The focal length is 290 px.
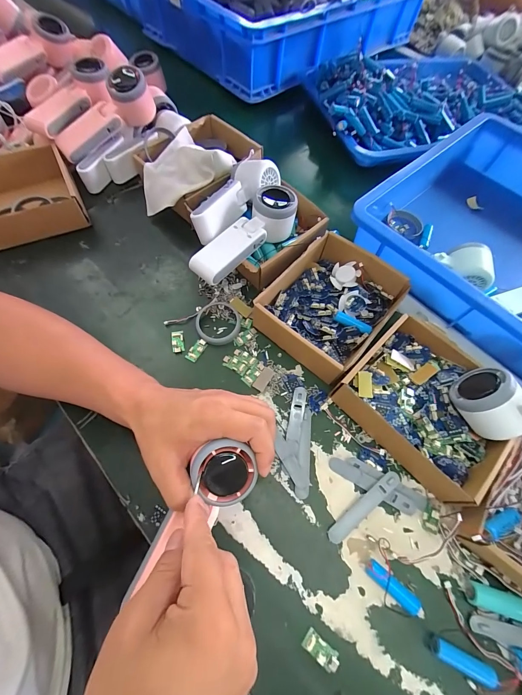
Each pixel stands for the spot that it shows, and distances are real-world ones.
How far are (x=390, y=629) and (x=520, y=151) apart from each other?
711 millimetres

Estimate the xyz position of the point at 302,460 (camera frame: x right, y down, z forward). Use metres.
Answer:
(0.045, 0.123, 0.321)

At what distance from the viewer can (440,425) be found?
323mm

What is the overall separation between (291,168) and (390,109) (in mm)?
212

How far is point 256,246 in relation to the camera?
0.383 metres

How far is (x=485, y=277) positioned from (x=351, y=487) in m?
0.326

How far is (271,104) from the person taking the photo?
625 millimetres

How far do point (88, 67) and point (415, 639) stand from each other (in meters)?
0.814

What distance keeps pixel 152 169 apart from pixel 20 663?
1.906 feet

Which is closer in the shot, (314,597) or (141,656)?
(141,656)

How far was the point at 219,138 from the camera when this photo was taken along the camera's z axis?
0.518 m

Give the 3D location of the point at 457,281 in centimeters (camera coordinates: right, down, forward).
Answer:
(24.3, -8.1, 36.2)

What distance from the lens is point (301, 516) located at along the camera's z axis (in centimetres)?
30.2

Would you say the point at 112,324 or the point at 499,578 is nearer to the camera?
the point at 499,578

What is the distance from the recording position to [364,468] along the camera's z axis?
32.1cm

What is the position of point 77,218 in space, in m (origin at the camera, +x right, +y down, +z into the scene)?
(-0.266, -0.187, 0.425)

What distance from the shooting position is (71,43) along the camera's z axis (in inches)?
20.32

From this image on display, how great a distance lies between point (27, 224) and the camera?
1.329ft

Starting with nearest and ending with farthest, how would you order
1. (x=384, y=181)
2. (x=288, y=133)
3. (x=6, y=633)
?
(x=6, y=633) → (x=384, y=181) → (x=288, y=133)

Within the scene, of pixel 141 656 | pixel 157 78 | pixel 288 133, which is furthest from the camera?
pixel 288 133

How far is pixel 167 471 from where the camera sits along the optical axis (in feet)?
0.811

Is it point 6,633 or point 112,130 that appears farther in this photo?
point 112,130

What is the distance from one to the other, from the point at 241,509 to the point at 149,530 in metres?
0.090
